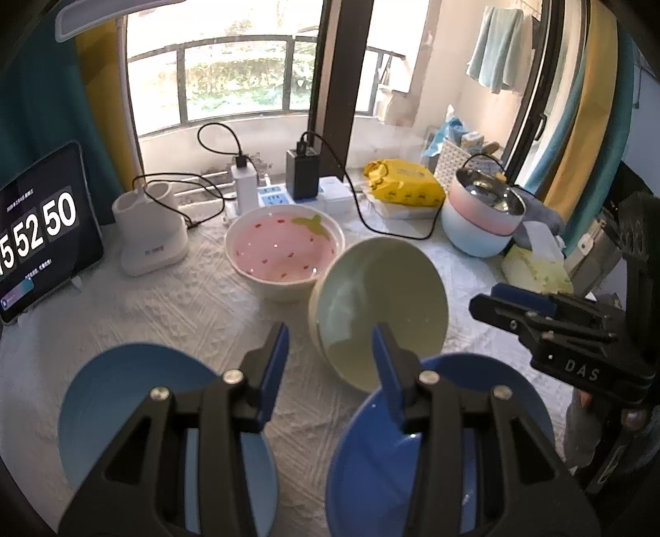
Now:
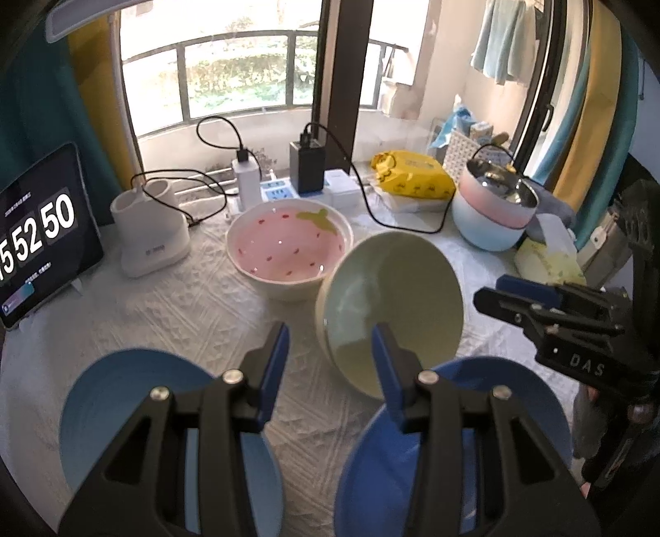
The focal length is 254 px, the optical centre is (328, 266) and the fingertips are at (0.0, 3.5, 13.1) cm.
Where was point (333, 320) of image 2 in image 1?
[325, 319]
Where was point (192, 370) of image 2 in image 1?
[187, 364]
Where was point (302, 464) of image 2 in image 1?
[295, 456]
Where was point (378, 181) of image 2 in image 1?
[371, 189]
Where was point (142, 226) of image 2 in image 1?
[143, 227]
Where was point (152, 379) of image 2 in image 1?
[151, 374]
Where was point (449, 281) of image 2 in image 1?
[436, 285]
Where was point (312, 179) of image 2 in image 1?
[307, 186]
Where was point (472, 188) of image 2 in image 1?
[461, 197]
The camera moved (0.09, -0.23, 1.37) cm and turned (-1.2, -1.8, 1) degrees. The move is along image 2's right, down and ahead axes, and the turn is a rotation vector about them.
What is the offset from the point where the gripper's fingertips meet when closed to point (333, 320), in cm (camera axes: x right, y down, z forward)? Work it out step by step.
Same point in image 1: (325, 319)
Lens distortion: small
With the camera's turn undone = (325, 319) rotated by (1.2, 1.8, -1) degrees = (334, 313)
Disparity in y = 313 − 320 = -7 px, too small to triangulate
Depth ≈ 19.0 cm
Right of the camera = (x − centre x) × depth ÷ focal length = (333 − 328) × 19.0 ÷ 254 = 0.4 cm
Down from the camera = (y − centre y) × depth ÷ focal length = (320 − 266) × 19.0 ÷ 254 = 4.0 cm
From the fingertips = (right, down, depth) − fingertips = (0.4, 4.0, 19.0) − (0.0, 3.5, 13.1) = (0.4, 0.5, 5.9) cm
Between the fingers? no
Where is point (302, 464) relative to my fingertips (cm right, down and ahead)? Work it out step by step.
Same point in image 1: (295, 456)
Lens distortion: too large to triangulate
Depth ≈ 14.6 cm
Right of the camera ≈ -1.9 cm
Down from the camera ≈ 14.8 cm
From the fingertips = (right, down, depth) − fingertips = (-1.9, 14.8, 14.6) − (0.0, 3.5, 13.1) = (-1.9, 11.3, 1.5) cm
Between the fingers? no
